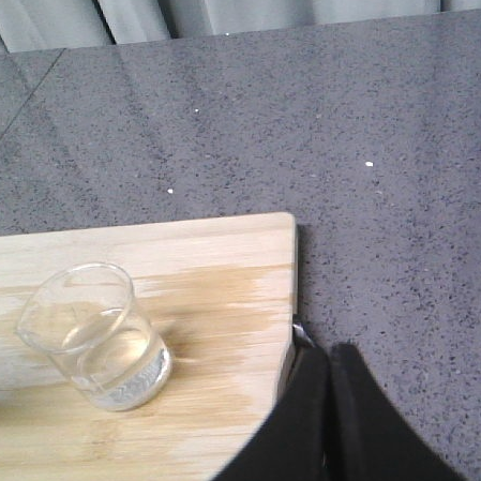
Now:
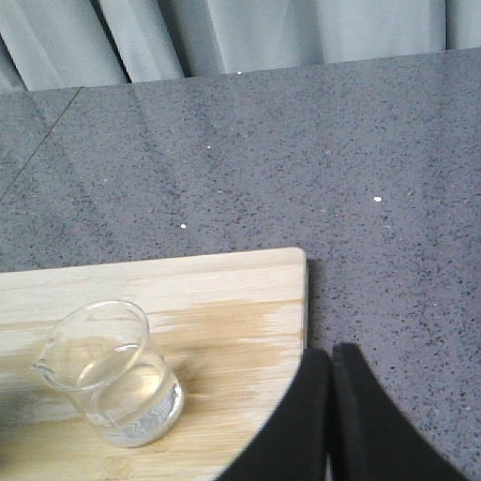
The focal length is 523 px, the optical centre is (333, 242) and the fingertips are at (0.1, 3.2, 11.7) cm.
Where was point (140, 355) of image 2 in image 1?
[125, 318]
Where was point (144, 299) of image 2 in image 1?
[130, 264]
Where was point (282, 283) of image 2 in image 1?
[271, 248]
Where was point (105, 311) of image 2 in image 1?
[89, 275]
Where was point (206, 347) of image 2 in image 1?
[194, 312]
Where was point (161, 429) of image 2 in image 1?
[148, 393]
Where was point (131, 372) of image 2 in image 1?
[116, 336]
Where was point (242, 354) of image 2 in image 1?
[231, 318]
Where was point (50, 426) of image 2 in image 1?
[36, 391]
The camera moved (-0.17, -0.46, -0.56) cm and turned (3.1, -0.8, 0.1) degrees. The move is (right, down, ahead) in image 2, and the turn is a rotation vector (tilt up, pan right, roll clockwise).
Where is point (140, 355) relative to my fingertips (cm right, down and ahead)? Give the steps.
Same point in image 1: (125, 318)
Lens distortion: small
Without the rotation = (125, 318) rotated by (-3.1, 0.8, -0.1) degrees = (132, 347)
Parallax in x = 132 − 140 = -8 px, too small to triangulate
Estimated depth ≈ 24.0 cm
Right of the camera = (x − centre x) × depth / focal length = (140 − 333) × 24.0 / 523 = -8.9 cm
Down from the camera = (y − centre y) × depth / focal length = (355 − 242) × 24.0 / 523 = 5.2 cm
From the fingertips = (right, down, depth) − fingertips = (-8.9, 5.2, 24.0) − (0.1, 3.2, 11.7) = (-9.0, 2.0, 12.3) cm
Between the fingers? no
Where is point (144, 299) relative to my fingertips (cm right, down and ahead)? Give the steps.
Same point in image 1: (130, 264)
Lens distortion: small
Without the rotation = (130, 264) rotated by (-3.1, 0.8, -0.1) degrees = (138, 293)
Parallax in x = 138 − 144 = -6 px, too small to triangulate
Estimated depth ≈ 33.6 cm
Right of the camera = (x − centre x) × depth / focal length = (144 − 333) × 33.6 / 523 = -12.1 cm
Down from the camera = (y − centre y) × depth / focal length = (299 − 242) × 33.6 / 523 = 3.7 cm
From the fingertips = (right, down, depth) − fingertips = (-12.1, 3.7, 33.6) − (0.1, 3.2, 11.7) = (-12.2, 0.5, 21.9) cm
Between the fingers? no
